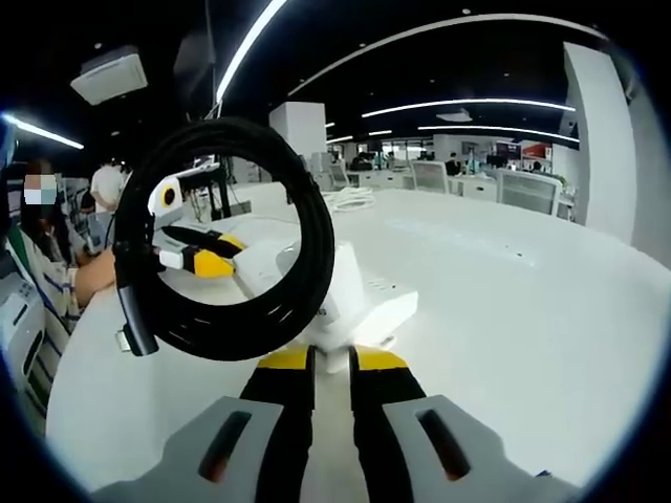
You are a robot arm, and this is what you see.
The surface at x=435, y=183 sits 2.08 meters from the camera.
Along the optical axis, the surface at x=424, y=168 is offset behind the surface at x=475, y=354 by 2.01 meters.
The distance between the lens and the surface at x=267, y=250 is 0.25 meters.
